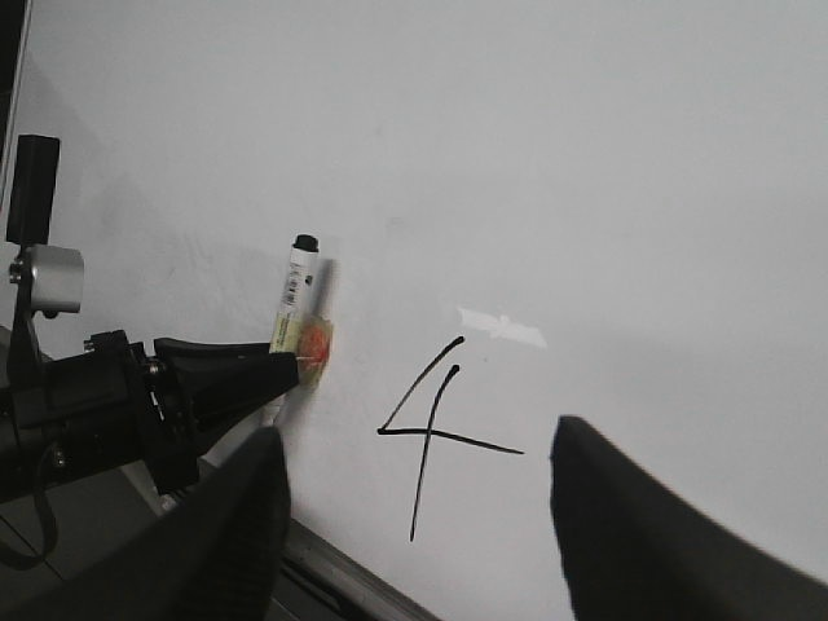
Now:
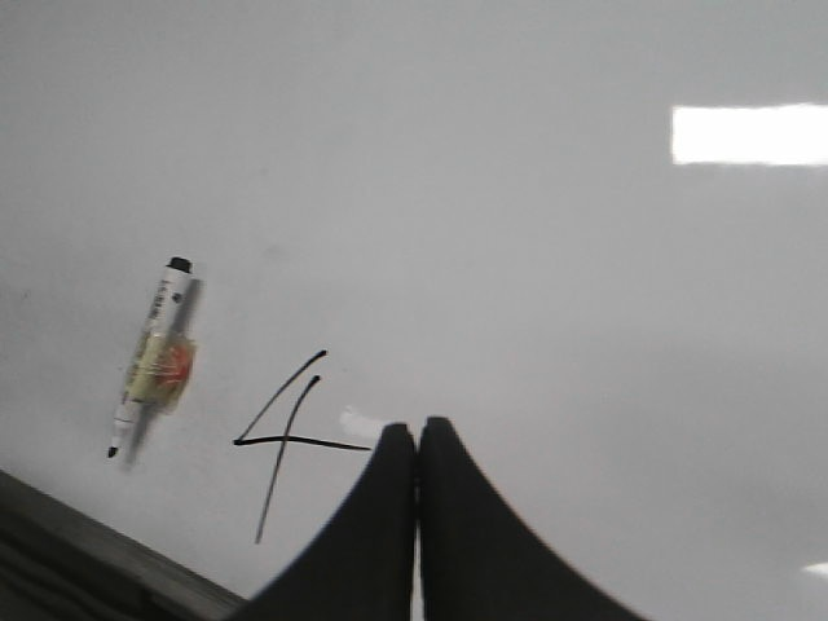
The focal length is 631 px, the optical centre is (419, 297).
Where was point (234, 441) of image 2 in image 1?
[378, 430]
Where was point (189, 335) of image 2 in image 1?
[324, 316]
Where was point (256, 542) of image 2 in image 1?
[411, 540]
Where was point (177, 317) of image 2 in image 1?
[311, 300]
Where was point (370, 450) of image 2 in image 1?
[519, 453]
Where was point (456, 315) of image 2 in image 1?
[614, 296]
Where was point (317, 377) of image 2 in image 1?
[456, 366]
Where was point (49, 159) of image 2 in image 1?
[178, 134]
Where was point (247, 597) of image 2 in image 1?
[405, 592]
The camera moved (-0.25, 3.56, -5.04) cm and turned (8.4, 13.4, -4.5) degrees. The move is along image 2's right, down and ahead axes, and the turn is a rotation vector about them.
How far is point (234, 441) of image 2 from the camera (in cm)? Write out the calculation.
In image 1: (378, 430)
Lens distortion: small
With the camera's turn undone = (378, 430) rotated by (-8.4, -13.4, 4.5) degrees = (204, 530)
Disparity in y = 530 − 441 = 89 px
Pixels from centre = 530 − 297 = 233 px
Depth = (focal length × move down − pixels from centre × move ahead) ÷ disparity = (631 × 3.56 − 233 × (-5.04)) ÷ 89 = (2246.36 − (-1174.32)) ÷ 89 = 3420.68 ÷ 89 = 38.4 cm
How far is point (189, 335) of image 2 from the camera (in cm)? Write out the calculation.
In image 1: (324, 316)
Lens distortion: small
With the camera's turn undone = (324, 316) rotated by (-8.4, -13.4, 4.5) degrees = (157, 400)
Disparity in y = 400 − 335 = 65 px
Pixels from centre = 400 − 297 = 103 px
Depth = (focal length × move down − pixels from centre × move ahead) ÷ disparity = (631 × 3.56 − 103 × (-5.04)) ÷ 65 = (2246.36 − (-519.12)) ÷ 65 = 2765.48 ÷ 65 = 42.5 cm
